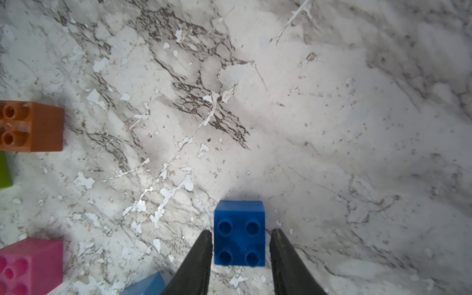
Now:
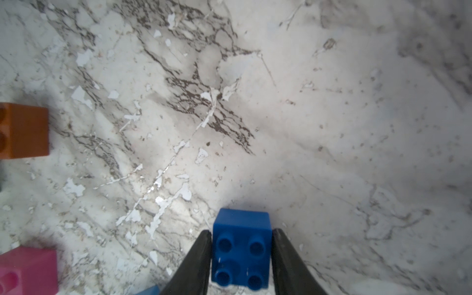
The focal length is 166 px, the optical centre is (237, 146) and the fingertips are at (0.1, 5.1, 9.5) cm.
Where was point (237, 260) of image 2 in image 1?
[236, 242]
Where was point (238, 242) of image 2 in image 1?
[237, 226]
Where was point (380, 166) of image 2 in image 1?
[356, 158]
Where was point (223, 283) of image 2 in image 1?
[225, 263]
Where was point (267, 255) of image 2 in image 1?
[262, 234]
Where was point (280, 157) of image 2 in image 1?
[272, 151]
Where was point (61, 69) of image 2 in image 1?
[79, 74]
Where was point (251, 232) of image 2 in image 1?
[247, 216]
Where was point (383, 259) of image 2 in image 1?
[362, 240]
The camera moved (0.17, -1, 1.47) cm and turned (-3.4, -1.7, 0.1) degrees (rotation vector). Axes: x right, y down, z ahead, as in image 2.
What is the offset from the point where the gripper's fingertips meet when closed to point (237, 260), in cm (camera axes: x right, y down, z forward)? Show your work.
Match in image 1: (236, 242)
Lens distortion: small
With the camera's turn undone = (236, 242) rotated by (3.4, 1.7, -0.1) degrees = (241, 229)
Shift in y = 229 - 260 = -31 px
Pixels from centre = 229 - 146 = 83 px
Depth = (focal length * move down - pixels from centre * move ahead) / shift = (166 * (-1) - 83 * 1.47) / (-31) = (-166 - 122.01) / (-31) = -288.01 / (-31) = 9.3 cm
Right of the camera ~ 0.0 cm
Down from the camera ~ 5.9 cm
Offset = (right, down, depth) - fingertips = (0.0, 5.9, 9.3) - (0.1, 5.1, 9.5) = (-0.1, 0.8, -0.2) cm
If I closed now, would that point be between the fingertips? yes
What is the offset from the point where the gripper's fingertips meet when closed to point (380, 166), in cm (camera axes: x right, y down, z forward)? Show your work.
Match in image 1: (356, 158)
Lens distortion: small
With the camera's turn undone = (356, 158) rotated by (3.4, 1.7, -0.1) degrees = (363, 148)
Shift in y = 148 - 166 = -18 px
Pixels from centre = 148 - 146 = 2 px
Depth = (focal length * move down - pixels from centre * move ahead) / shift = (166 * (-1) - 2 * 1.47) / (-18) = (-166 - 2.94) / (-18) = -168.94 / (-18) = 9.4 cm
Right of the camera = (x - centre x) * depth / focal length = (380 - 237) * 9.4 / 166 = 8.1 cm
Down from the camera = (y - centre y) * depth / focal length = (166 - 146) * 9.4 / 166 = 1.1 cm
Offset = (right, down, depth) - fingertips = (8.1, 1.1, 9.4) - (0.1, 5.1, 9.5) = (8.0, -4.0, -0.1) cm
If I closed now, would that point be between the fingertips? no
